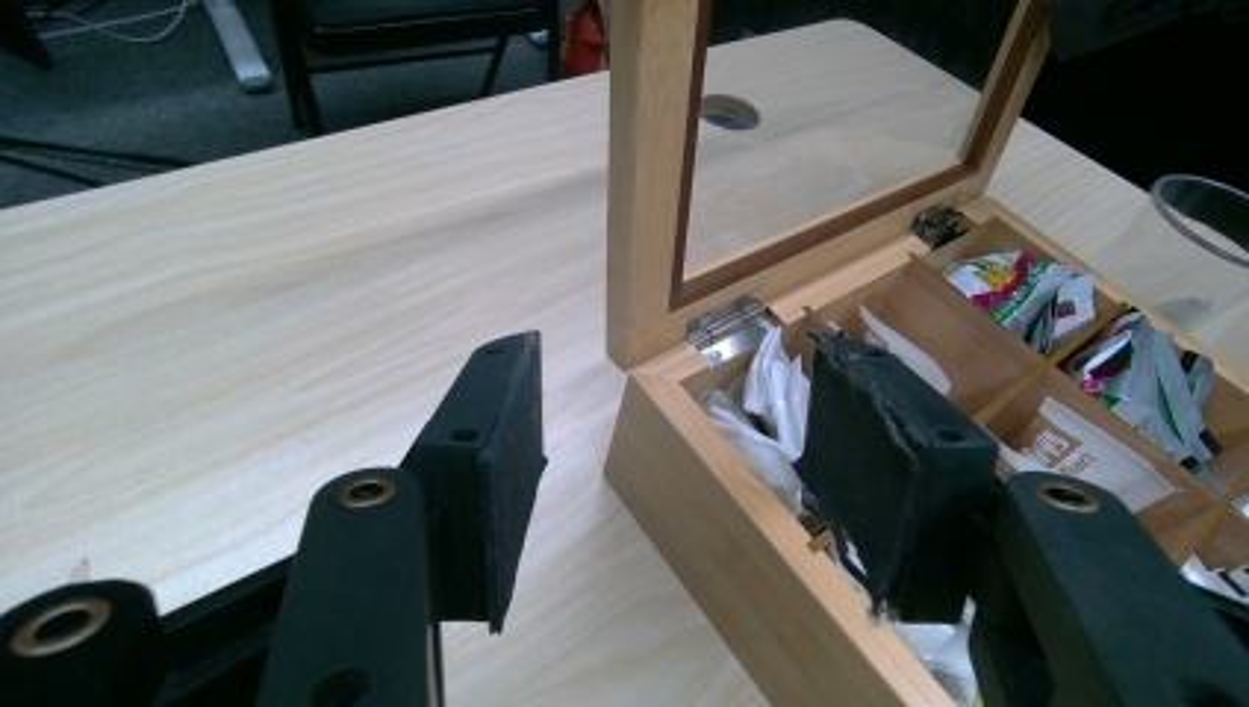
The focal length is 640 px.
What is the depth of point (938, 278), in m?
0.275
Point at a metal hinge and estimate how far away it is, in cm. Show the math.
Pixel: (726, 331)
Endpoints: (719, 306), (739, 352)
Apparent size = √((739 - 719)² + (352 - 306)²) = 50 px
Physical size ≈ 1.9 cm
Depth = focal length · physical size / apparent size = 640 · 1.9 / 50 = 24.3 cm
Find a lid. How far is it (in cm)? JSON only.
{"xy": [799, 134], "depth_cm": 23.0}
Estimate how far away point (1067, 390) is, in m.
0.244
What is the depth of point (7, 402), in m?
0.259
